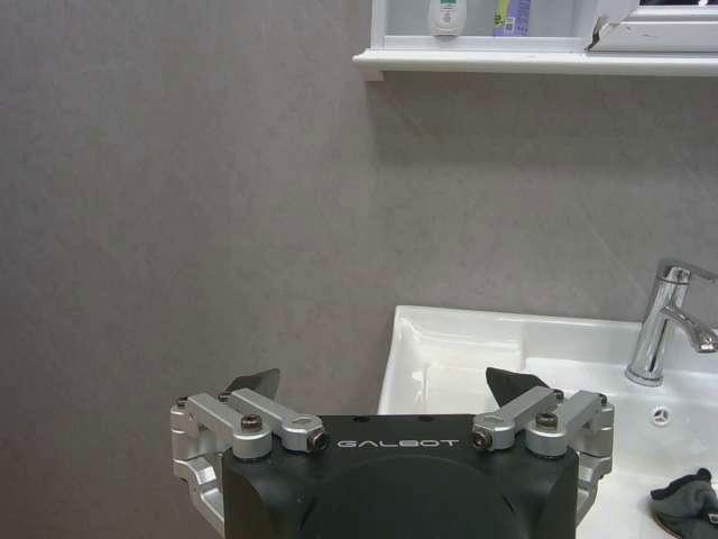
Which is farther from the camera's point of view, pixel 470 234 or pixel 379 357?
pixel 379 357

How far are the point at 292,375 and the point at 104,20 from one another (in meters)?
0.672

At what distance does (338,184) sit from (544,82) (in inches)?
13.69

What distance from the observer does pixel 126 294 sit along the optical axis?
0.828m

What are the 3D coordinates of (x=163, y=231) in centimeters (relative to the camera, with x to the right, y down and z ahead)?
(-35.2, -7.8, 78.5)

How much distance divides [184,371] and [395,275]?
460mm

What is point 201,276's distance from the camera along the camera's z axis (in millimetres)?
803

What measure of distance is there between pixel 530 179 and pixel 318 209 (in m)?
0.344

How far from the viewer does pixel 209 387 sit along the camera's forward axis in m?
0.861

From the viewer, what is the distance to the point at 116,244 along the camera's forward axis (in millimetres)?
800

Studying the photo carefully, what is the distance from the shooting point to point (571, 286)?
0.722m

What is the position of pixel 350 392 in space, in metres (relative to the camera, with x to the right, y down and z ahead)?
(-0.018, 0.221, 0.834)

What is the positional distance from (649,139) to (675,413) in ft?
1.315

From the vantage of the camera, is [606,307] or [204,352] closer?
[606,307]

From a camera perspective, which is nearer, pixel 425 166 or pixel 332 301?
pixel 425 166

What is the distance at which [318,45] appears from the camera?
671mm

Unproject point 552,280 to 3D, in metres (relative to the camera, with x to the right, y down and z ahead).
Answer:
(0.318, 0.007, 0.724)

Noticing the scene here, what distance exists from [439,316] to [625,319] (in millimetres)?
309

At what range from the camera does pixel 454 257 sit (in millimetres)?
736

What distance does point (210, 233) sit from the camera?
2.549ft

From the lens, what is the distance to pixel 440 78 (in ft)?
2.179

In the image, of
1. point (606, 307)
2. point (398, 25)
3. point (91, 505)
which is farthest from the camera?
point (91, 505)

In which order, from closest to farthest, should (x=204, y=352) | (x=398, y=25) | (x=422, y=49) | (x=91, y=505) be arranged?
(x=422, y=49) < (x=398, y=25) < (x=204, y=352) < (x=91, y=505)
